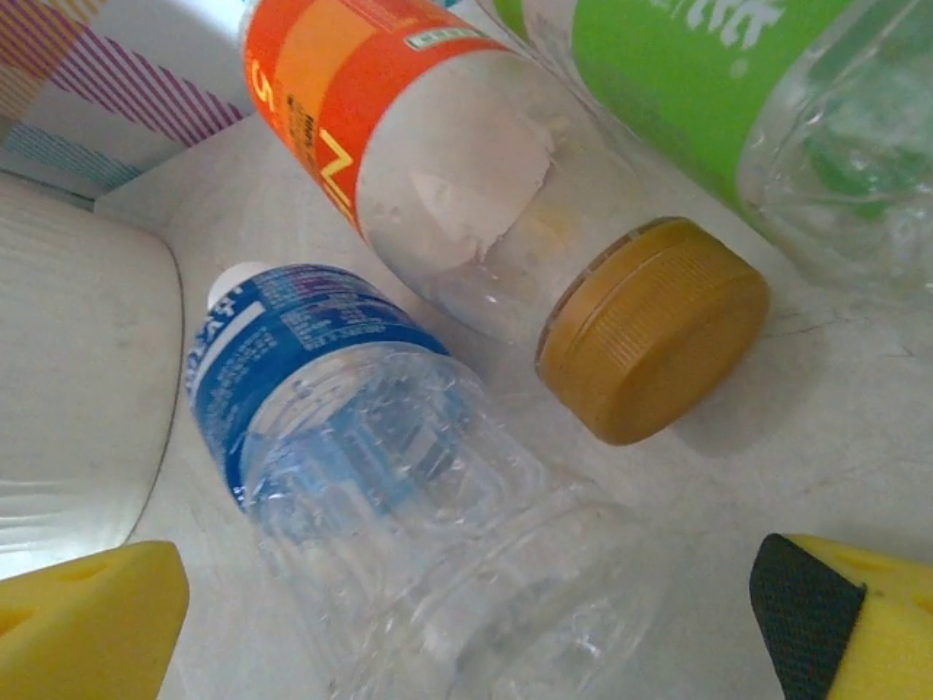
> Sorting by position in the frame with the lowest in the image listed first, which of the green-labelled bottle seen at [700, 75] or the blue label seen at [299, 339] comes first?
the blue label
> Sorting the image centre and the bin seen at [73, 395] by x descending, which comes first, the centre or the object?
the centre
> Which way in the image would the orange-labelled bottle seen at [424, 146] need to slide to cover the green-labelled bottle seen at [700, 75], left or right?
right
> Reading the picture as a north-up map, is the blue label seen at [299, 339] further north than the orange-labelled bottle seen at [424, 146]?
no
> After exchanging the positions of the orange-labelled bottle seen at [424, 146] and the green-labelled bottle seen at [700, 75], would the camera see the green-labelled bottle seen at [700, 75] as the nearer of the two?
no
